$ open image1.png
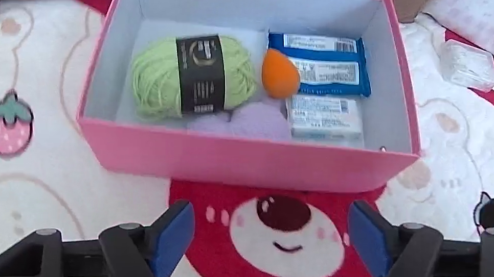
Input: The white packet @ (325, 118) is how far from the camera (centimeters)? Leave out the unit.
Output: 41.1
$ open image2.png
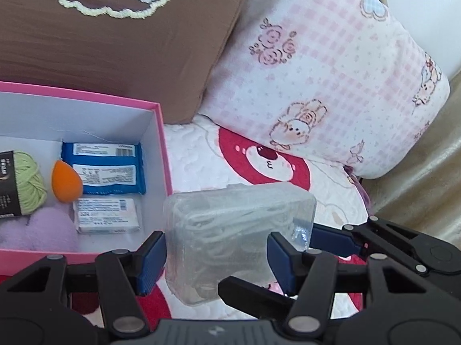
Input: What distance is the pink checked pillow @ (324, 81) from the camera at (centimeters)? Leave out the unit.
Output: 52.5
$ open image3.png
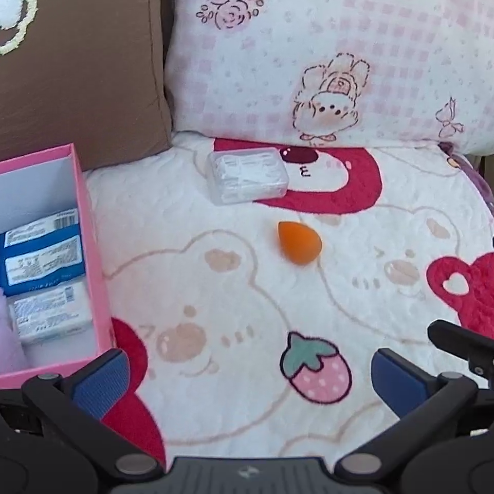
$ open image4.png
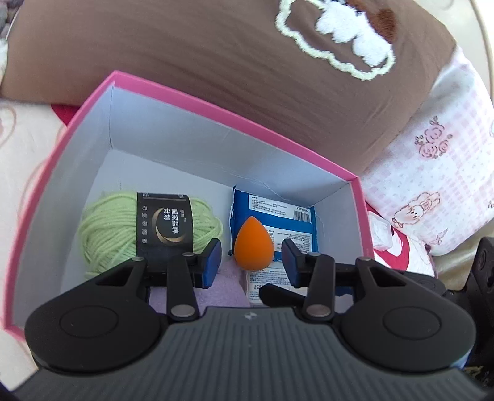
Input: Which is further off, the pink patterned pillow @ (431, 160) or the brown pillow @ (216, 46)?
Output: pink patterned pillow
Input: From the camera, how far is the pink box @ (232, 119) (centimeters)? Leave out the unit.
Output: 19.9
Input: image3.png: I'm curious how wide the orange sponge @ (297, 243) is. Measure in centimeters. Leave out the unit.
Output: 4.6
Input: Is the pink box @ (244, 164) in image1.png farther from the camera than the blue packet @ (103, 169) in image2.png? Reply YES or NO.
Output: NO
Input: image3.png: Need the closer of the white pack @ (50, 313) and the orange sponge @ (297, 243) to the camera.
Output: white pack
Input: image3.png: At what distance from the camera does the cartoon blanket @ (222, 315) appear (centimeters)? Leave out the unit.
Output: 38.0
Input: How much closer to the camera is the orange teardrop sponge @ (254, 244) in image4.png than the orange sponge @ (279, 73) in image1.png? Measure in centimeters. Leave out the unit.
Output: 18.8
